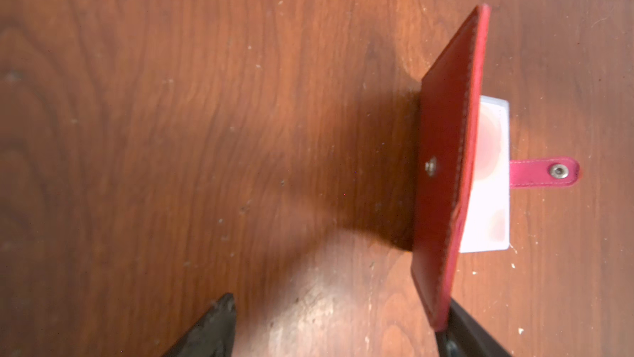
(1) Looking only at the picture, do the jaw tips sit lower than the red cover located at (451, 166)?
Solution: yes
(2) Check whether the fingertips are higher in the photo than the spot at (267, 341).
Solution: yes
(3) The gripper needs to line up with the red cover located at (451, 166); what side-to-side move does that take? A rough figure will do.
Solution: 4 cm right
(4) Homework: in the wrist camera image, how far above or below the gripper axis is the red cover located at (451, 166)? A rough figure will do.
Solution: 5 cm up
